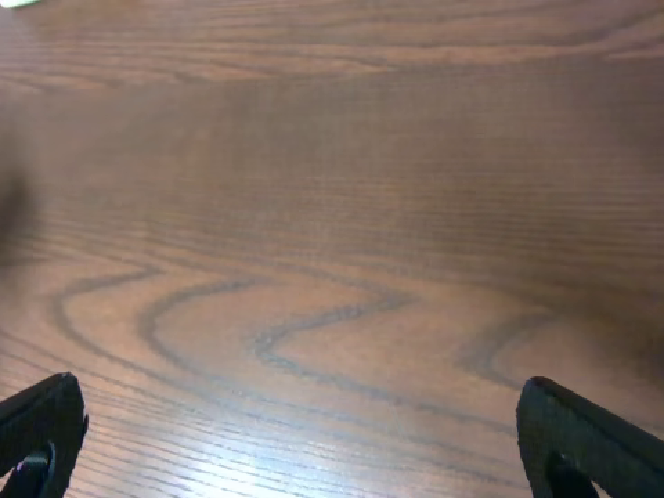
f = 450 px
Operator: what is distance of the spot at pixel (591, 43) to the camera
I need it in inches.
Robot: It's 12.6 in away.
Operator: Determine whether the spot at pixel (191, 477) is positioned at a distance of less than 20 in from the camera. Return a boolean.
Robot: True
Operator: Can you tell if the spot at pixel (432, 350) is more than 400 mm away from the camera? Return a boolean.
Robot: False
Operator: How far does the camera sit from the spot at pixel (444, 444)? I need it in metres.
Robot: The camera is 0.263 m from the spot at pixel (444, 444).
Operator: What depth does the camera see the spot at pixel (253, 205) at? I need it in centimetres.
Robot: Approximately 34.2 cm.
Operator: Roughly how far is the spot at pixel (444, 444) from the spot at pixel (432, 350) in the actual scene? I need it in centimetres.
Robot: It's about 5.3 cm.
